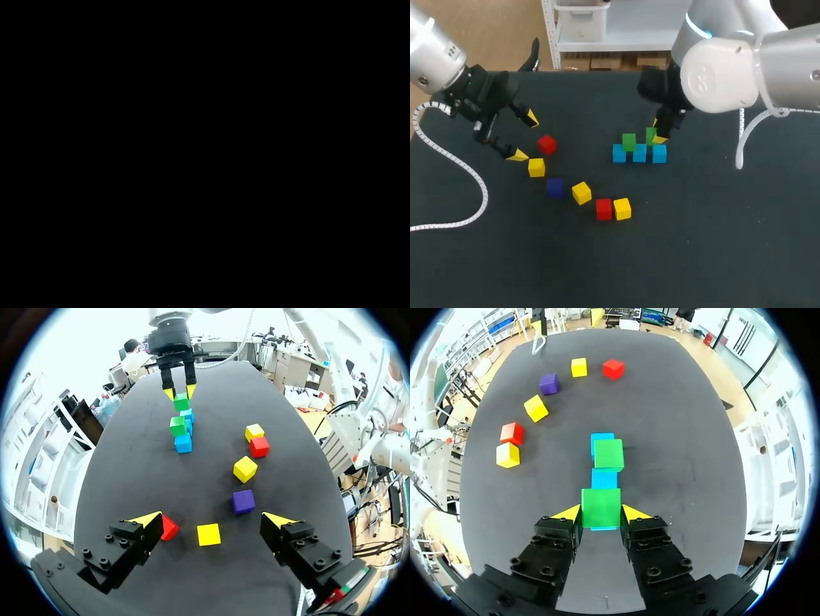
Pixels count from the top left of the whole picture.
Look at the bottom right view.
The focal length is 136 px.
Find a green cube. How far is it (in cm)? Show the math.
Location: (601, 503)
Edge pixels: (581, 509), (621, 509)
Apparent size = 621 - 581 = 40 px
True size ~ 2.9 cm
Depth = focal length * true size / apparent size = 136 * 2.9 / 40 = 9.9 cm
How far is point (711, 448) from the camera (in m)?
0.206
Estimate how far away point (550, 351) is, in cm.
28.7
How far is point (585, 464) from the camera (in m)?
0.194
